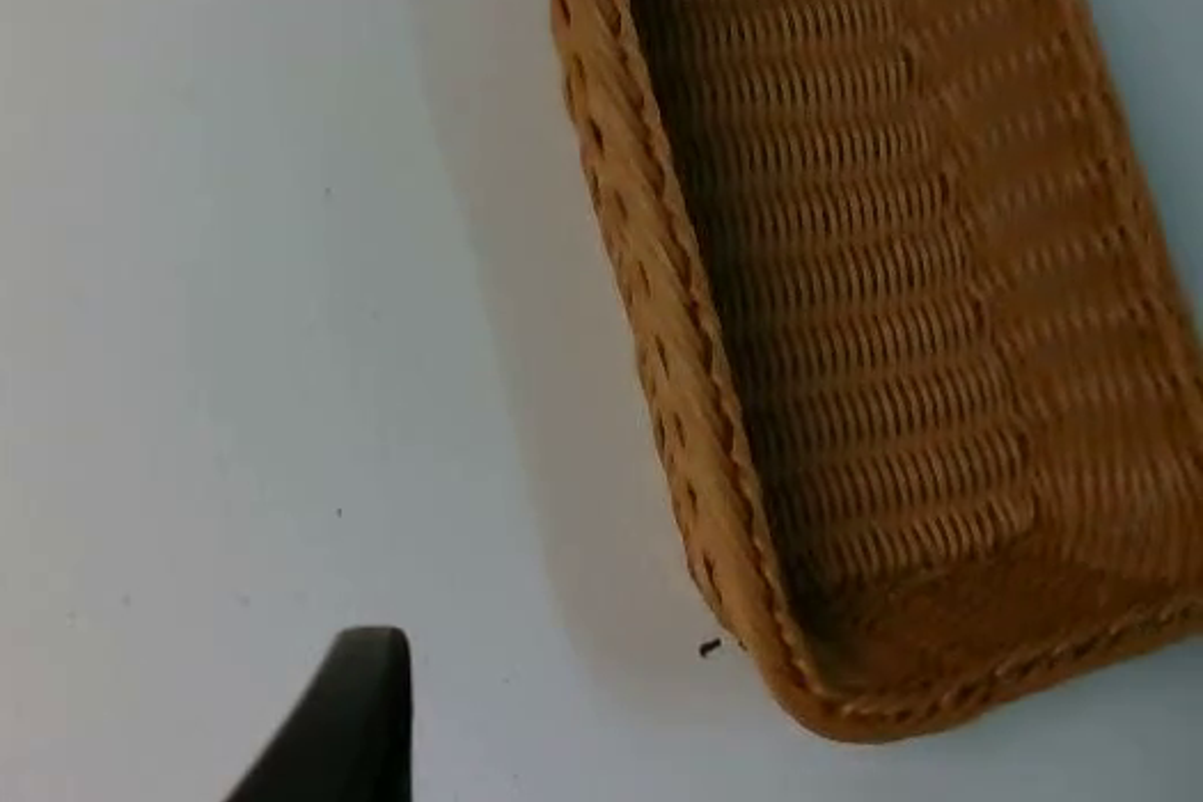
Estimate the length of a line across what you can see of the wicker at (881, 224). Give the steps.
Real size: about 17.5 cm
Opposite edges: (621, 293), (1133, 158)
Apparent size = sqrt((1133 - 621)^2 + (293 - 158)^2) = 529 px
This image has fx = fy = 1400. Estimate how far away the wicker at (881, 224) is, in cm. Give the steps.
Depth = focal length * real size / apparent size = 1400 * 17.5 / 529 = 46.3 cm
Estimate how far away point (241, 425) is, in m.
0.39
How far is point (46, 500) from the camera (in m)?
0.37
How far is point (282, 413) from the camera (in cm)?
39.9
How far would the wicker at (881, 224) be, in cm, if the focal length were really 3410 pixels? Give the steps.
Depth = focal length * real size / apparent size = 3410 * 17.5 / 529 = 112.8 cm
